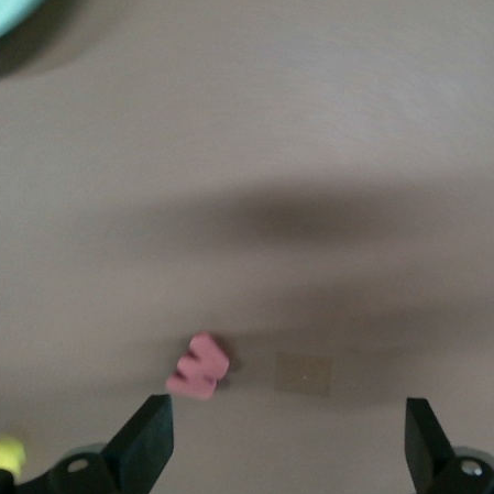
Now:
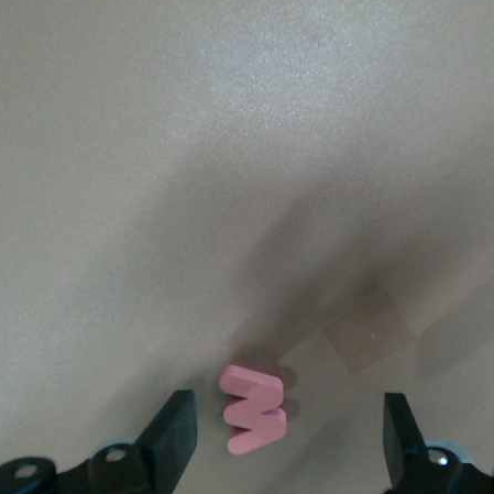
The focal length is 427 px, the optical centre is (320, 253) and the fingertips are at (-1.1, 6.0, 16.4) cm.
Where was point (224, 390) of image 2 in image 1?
[190, 346]
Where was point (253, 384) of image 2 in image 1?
[211, 354]
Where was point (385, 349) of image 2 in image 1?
[306, 389]
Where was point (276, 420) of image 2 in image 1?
[208, 387]
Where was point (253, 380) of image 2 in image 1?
[213, 352]
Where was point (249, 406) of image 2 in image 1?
[198, 366]
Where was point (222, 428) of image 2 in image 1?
[170, 365]
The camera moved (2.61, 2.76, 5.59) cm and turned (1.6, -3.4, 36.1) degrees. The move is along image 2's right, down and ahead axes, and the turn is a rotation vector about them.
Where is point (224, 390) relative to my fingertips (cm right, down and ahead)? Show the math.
Same point in image 1: (190, 346)
Lens distortion: small
Without the rotation = (190, 346) rotated by (-1.6, 3.4, -36.1) degrees = (297, 408)
Disparity in x = 297 − 224 = 73 px
Pixels from centre = 297 − 320 = -23 px
Depth = (focal length × move right − pixels from centre × move ahead) / disparity = (427 × 2.61 − (-23) × 5.59) / 73 = (1114.47 − (-128.57)) / 73 = 1243.04 / 73 = 17.0 cm
Right of the camera = (x − centre x) × depth / focal length = (224 − 320) × 17.0 / 427 = -3.8 cm
Down from the camera = (y − centre y) × depth / focal length = (390 − 253) × 17.0 / 427 = 5.5 cm
Offset = (right, down, depth) − fingertips = (-3.8, 5.5, 17.0) − (-1.1, 6.0, 16.4) = (-2.7, -0.5, 0.6) cm
Between the fingers? maybe
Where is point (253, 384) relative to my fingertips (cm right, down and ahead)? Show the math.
Same point in image 1: (211, 354)
Lens distortion: small
Without the rotation = (211, 354) rotated by (-1.6, 3.4, -36.1) degrees = (319, 402)
Disparity in x = 319 − 253 = 66 px
Pixels from centre = 319 − 320 = -1 px
Depth = (focal length × move right − pixels from centre × move ahead) / disparity = (427 × 2.61 − (-1) × 5.59) / 66 = (1114.47 − (-5.59)) / 66 = 1120.06 / 66 = 17.0 cm
Right of the camera = (x − centre x) × depth / focal length = (253 − 320) × 17.0 / 427 = -2.7 cm
Down from the camera = (y − centre y) × depth / focal length = (384 − 253) × 17.0 / 427 = 5.2 cm
Offset = (right, down, depth) − fingertips = (-2.7, 5.2, 17.0) − (-1.1, 6.0, 16.4) = (-1.6, -0.8, 0.6) cm
Between the fingers? maybe
